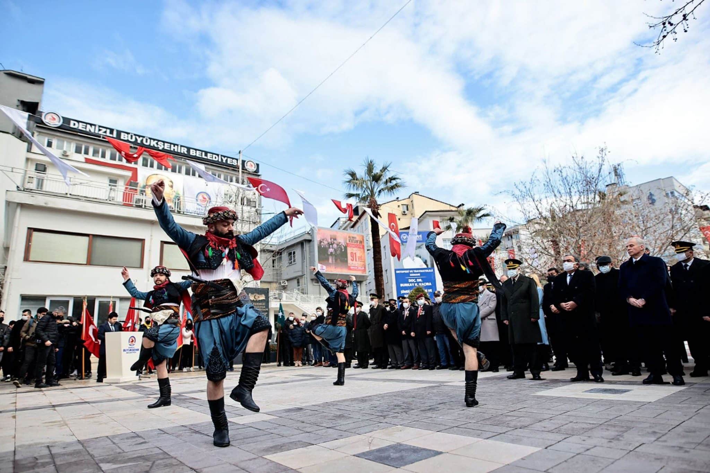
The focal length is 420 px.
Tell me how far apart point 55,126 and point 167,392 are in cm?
3401

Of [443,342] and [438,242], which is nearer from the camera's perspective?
[443,342]

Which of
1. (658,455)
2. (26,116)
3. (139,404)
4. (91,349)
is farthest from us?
(91,349)

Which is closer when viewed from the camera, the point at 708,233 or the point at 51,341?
the point at 51,341

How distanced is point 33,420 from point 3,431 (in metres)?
0.75

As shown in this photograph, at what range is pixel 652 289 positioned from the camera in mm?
5965

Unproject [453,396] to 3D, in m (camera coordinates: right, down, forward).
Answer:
(1.30, 2.10, 5.51)

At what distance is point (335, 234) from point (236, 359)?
28.3 m

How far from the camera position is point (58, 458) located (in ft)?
10.5

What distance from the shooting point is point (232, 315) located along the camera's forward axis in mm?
3705

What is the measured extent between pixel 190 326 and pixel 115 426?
11.0m

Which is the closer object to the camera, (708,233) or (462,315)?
(462,315)

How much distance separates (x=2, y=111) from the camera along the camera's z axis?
31.7 ft

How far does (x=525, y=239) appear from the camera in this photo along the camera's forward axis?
21.6 m

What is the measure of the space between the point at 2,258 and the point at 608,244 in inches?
1234

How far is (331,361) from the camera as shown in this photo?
656 inches

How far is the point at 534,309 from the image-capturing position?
24.2ft

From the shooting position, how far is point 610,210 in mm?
18266

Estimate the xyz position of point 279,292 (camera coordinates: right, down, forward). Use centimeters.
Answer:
(-647, 480, 3588)

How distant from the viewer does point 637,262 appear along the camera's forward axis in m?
6.29

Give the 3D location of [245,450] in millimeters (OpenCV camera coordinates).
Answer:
(-838, 1642, 3217)

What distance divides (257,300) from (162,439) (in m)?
19.6

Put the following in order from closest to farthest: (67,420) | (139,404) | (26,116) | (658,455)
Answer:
(658,455)
(67,420)
(139,404)
(26,116)
